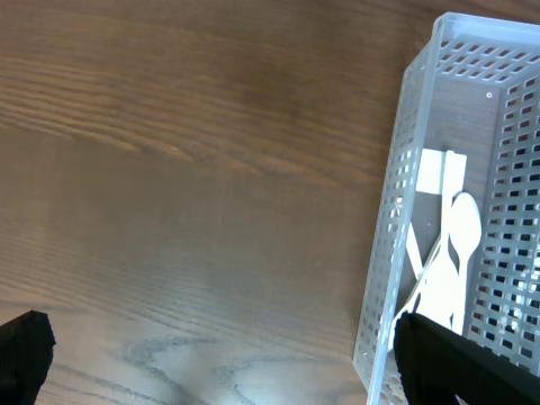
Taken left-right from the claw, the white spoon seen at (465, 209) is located 252 millimetres right.
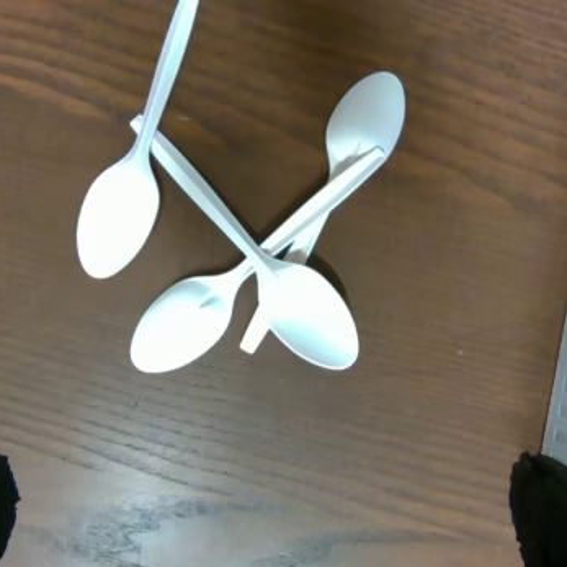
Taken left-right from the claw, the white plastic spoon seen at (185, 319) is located 36 millimetres left.
